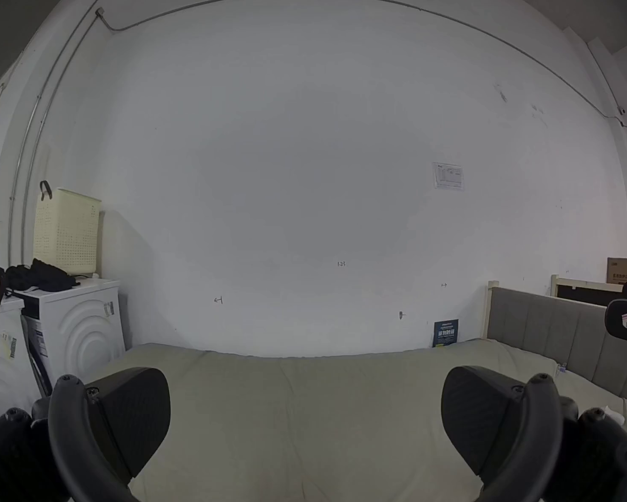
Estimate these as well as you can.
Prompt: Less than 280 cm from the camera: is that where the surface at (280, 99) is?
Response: yes

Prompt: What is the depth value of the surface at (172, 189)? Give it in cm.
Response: 118.0 cm

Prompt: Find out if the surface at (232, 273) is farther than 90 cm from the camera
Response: yes

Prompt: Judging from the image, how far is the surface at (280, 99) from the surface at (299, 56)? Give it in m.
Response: 0.374 m

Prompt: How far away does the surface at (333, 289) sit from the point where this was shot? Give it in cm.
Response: 121.0 cm

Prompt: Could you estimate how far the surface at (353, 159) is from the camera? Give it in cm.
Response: 121.5 cm

